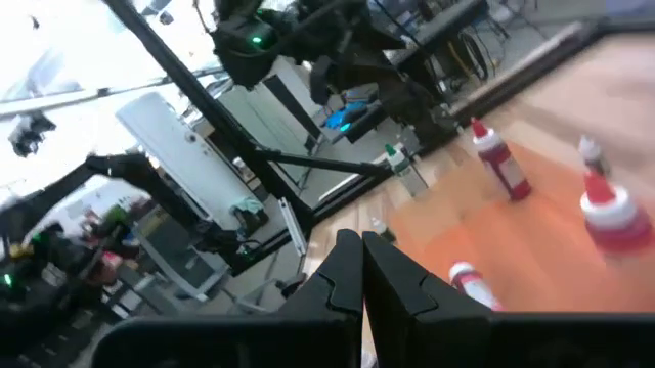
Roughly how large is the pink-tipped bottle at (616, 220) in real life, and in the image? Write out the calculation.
Physical size ≈ 5.9 cm
Opposite edges: (592, 172), (633, 252)
Apparent size = √((633 - 592)² + (252 - 172)²) = 90 px
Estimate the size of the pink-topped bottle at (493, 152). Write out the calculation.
Physical size ≈ 12.1 cm
Opposite edges: (473, 119), (522, 198)
Apparent size = √((522 - 473)² + (198 - 119)²) = 93 px
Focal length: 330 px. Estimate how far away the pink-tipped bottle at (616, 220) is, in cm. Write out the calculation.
Depth = focal length × physical size / apparent size = 330 × 5.9 / 90 = 21.6 cm
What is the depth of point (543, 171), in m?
0.442
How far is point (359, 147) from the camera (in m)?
1.226
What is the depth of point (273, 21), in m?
0.442
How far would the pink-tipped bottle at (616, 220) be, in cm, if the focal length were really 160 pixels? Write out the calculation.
Depth = focal length × physical size / apparent size = 160 × 5.9 / 90 = 10.5 cm
